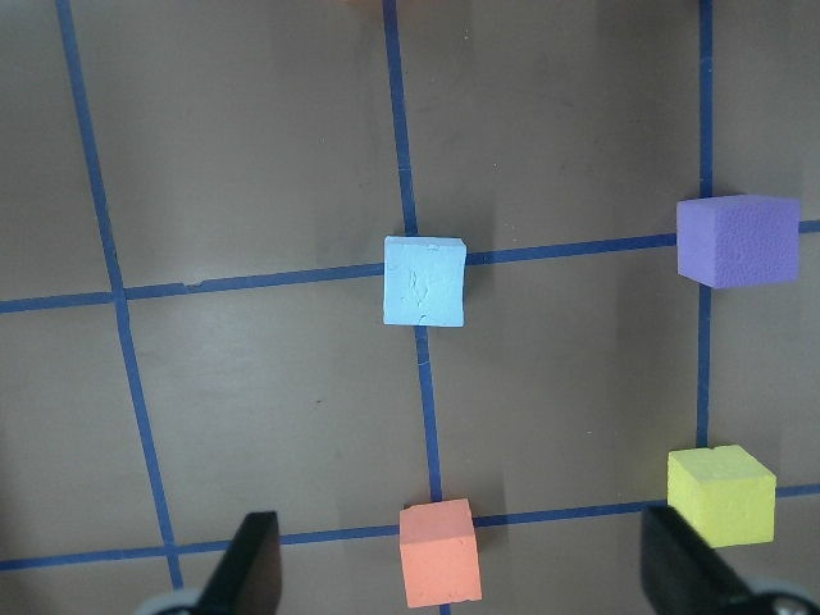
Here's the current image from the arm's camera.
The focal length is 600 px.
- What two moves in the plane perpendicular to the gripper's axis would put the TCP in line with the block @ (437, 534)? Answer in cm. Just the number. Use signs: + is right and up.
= [0.7, -16.1]
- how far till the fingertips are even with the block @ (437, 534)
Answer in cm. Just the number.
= 30.5
